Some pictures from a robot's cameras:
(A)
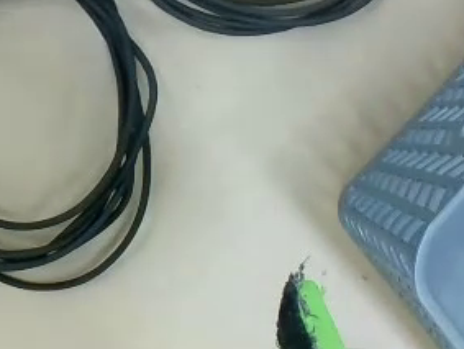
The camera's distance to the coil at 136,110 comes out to thirty centimetres.
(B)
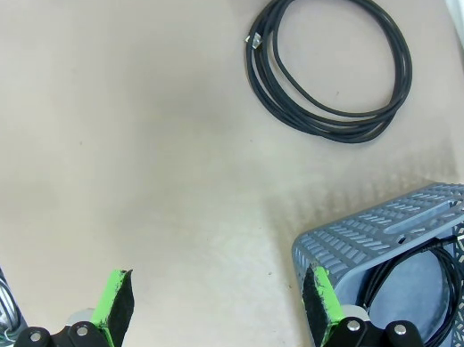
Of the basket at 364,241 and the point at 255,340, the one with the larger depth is the point at 255,340.
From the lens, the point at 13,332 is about thirty-nine centimetres away.
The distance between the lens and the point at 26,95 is twenty-seven centimetres.
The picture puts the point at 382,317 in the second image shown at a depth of thirty-two centimetres.
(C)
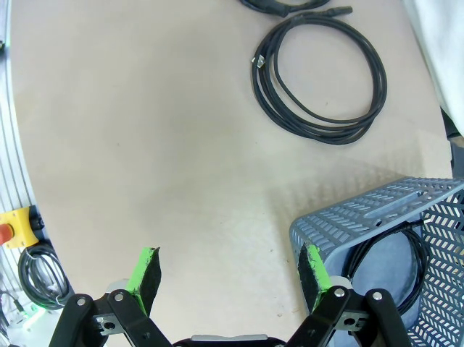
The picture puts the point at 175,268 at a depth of thirty centimetres.
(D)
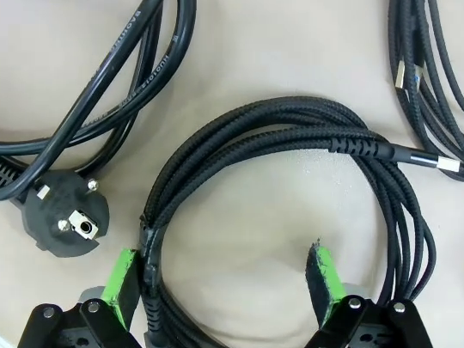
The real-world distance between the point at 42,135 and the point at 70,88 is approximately three centimetres.
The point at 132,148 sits fourteen centimetres from the camera.
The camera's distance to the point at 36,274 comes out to sixteen centimetres.
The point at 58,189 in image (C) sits twenty-eight centimetres from the camera.
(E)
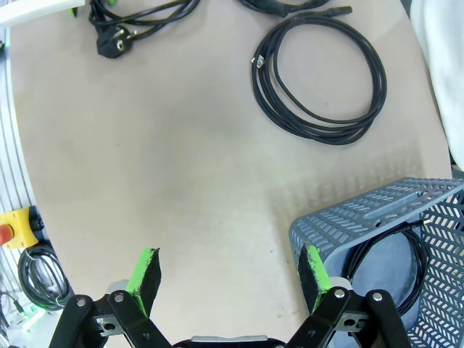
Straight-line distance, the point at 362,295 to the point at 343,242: twenty-one centimetres.
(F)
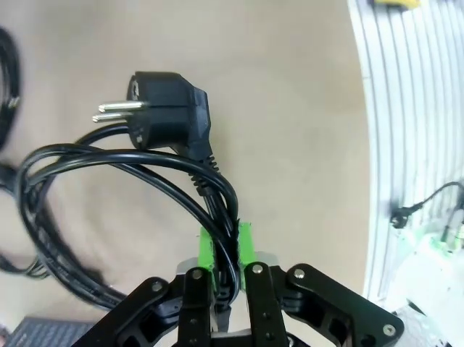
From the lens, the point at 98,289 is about twenty-three centimetres away.
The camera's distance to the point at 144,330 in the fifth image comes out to seven centimetres.
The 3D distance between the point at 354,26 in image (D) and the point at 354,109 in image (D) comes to four centimetres.
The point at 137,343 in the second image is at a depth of thirty centimetres.
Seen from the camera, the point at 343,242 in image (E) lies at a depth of eighteen centimetres.
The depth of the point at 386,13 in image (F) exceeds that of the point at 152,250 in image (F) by seven centimetres.
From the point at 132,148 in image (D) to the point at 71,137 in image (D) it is four centimetres.
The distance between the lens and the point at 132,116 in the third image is twenty-eight centimetres.
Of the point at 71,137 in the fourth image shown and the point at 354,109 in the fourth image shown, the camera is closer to the point at 71,137 in the fourth image shown.
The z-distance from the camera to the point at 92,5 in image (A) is twenty-nine centimetres.
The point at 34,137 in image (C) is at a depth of twenty-seven centimetres.
